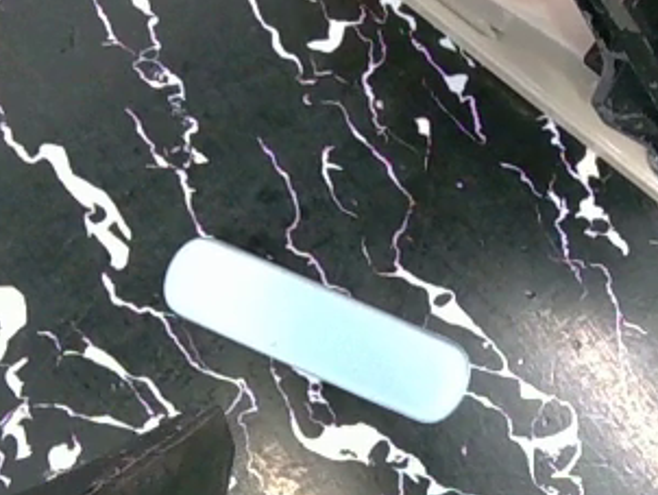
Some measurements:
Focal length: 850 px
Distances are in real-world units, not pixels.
Input: Between the point at 269,476 and the point at 362,411, what's the distance? A rough figure will do. Say it as you would aloud.
Output: four centimetres
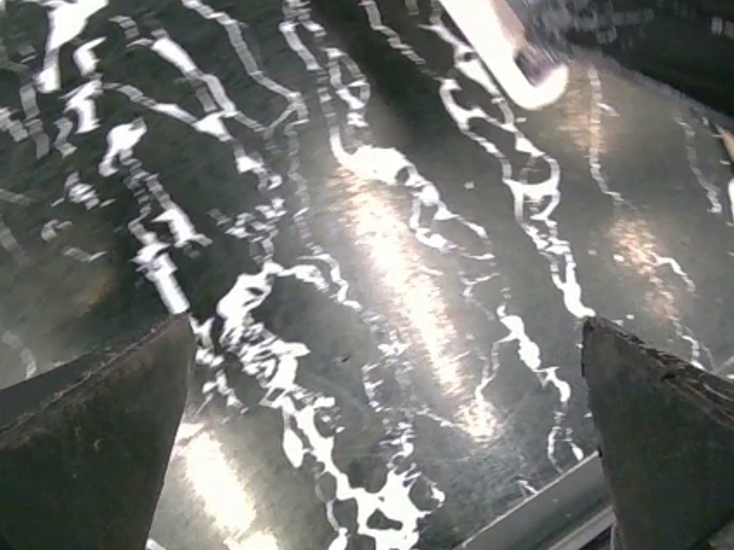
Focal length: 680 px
Input: Between the point at 187,256 and the point at 348,405, what's the distance? A rough figure will do. Say it as you would aloud.
Output: nine centimetres
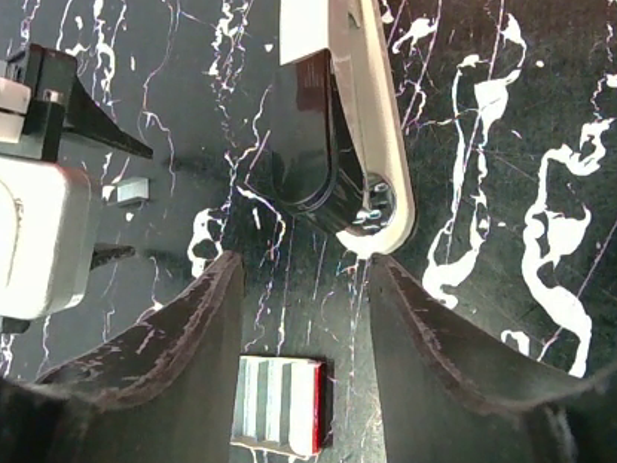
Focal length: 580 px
Input: Between the point at 315,237 and the point at 188,137, what's the distance? A rough figure will do. Say it as you would aloud.
Output: ten centimetres
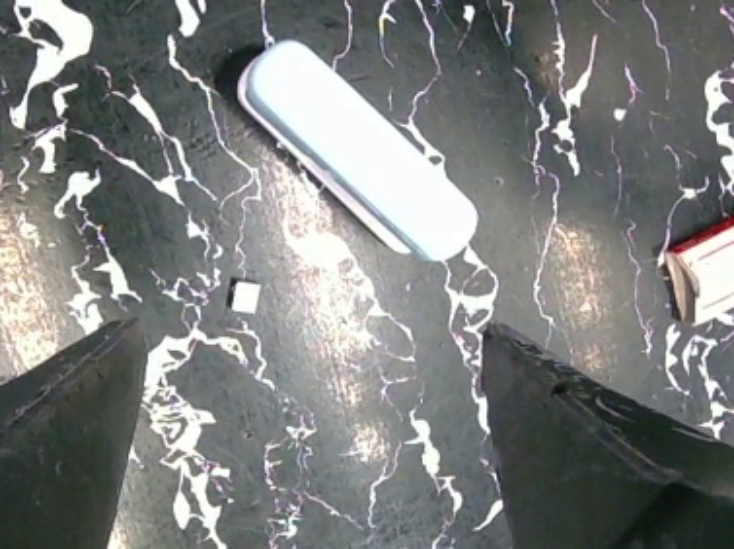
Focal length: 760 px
Input: Between the point at 119,117 and the point at 495,172, what's the distance? A rough figure will do. Say it as you would aloud.
Output: seventeen centimetres
